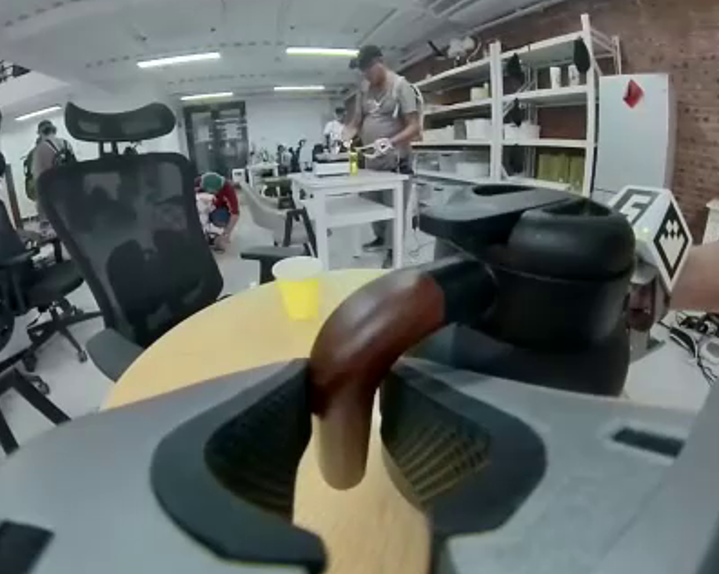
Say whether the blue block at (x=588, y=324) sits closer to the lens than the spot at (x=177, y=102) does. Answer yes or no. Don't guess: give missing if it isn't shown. missing
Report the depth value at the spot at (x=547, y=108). 2.13 m
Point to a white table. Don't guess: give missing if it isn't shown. (x=351, y=184)
